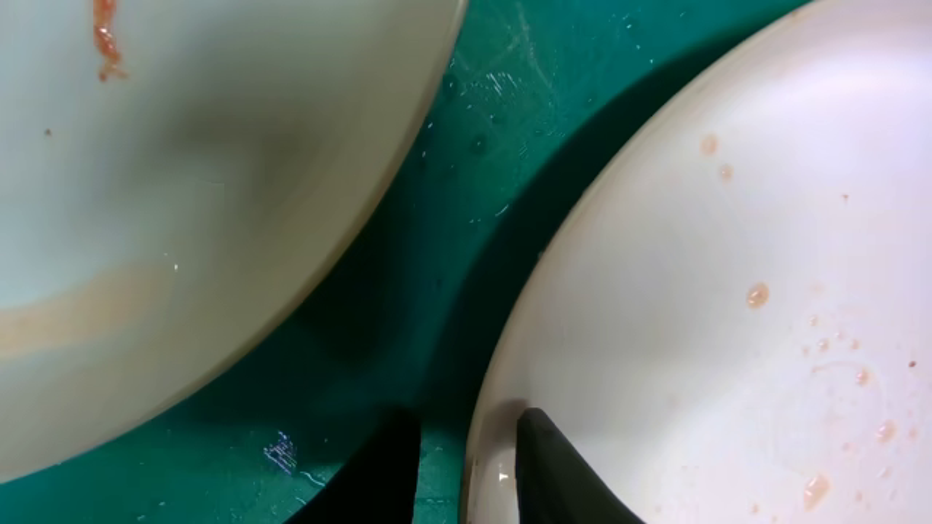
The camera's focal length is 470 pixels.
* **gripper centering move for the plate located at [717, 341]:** 0.06 metres right and 0.01 metres up.
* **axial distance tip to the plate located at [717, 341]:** 0.02 metres.
